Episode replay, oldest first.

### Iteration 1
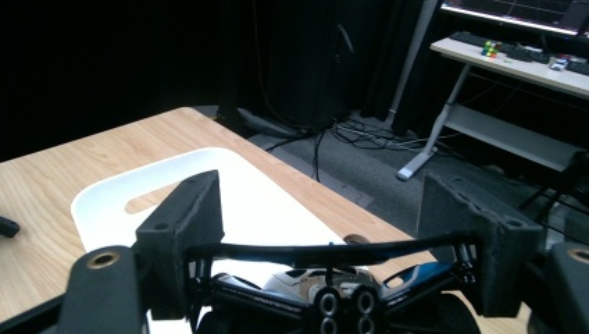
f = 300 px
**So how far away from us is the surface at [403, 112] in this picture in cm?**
216 centimeters

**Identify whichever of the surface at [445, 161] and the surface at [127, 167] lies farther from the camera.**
The surface at [445, 161]

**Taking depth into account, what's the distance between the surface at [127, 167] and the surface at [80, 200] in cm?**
29 centimeters


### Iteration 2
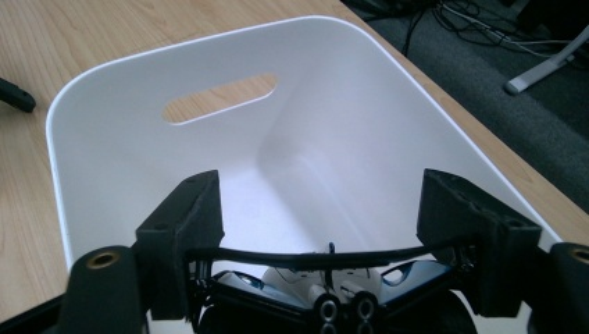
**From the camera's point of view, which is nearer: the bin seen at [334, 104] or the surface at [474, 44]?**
The bin seen at [334, 104]

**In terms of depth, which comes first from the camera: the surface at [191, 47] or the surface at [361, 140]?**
The surface at [191, 47]

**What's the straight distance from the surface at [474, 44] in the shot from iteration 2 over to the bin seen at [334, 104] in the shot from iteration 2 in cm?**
173 centimeters

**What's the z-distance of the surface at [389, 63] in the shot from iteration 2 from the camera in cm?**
18 centimeters

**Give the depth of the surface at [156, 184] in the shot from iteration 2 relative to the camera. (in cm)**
24 centimeters

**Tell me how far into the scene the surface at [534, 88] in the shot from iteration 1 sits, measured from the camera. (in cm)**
166 centimeters

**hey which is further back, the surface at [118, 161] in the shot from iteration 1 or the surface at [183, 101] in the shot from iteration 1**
The surface at [183, 101] in the shot from iteration 1

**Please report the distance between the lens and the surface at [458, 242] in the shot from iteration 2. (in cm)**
7 centimeters

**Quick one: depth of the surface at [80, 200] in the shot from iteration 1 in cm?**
29 centimeters

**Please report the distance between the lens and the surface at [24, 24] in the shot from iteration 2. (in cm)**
35 centimeters

